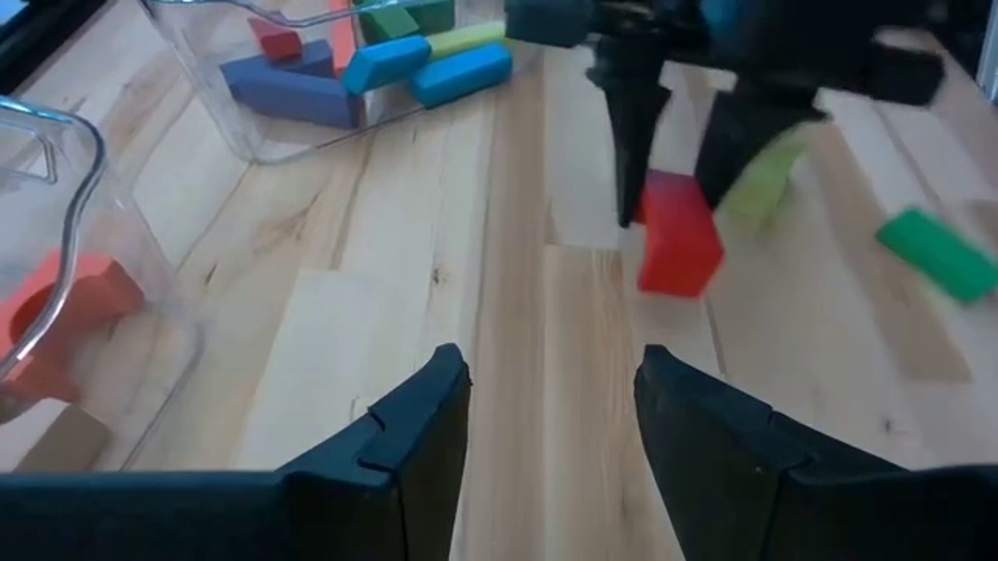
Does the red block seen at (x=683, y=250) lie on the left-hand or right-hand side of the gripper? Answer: right
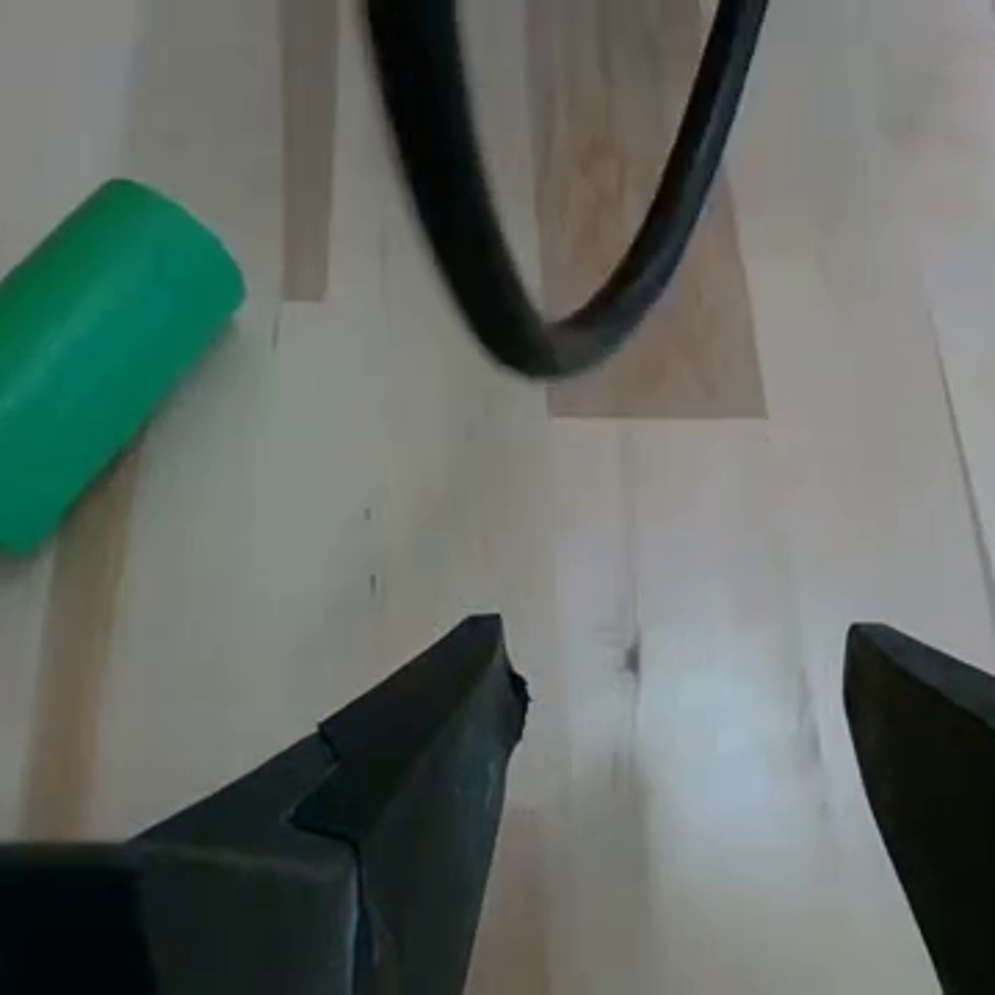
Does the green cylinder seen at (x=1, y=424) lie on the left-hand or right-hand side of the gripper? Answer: left
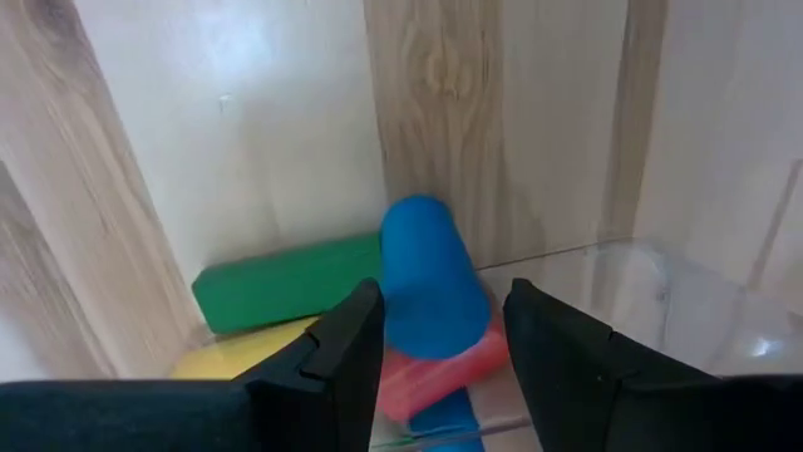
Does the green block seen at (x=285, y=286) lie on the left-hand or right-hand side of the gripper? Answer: left
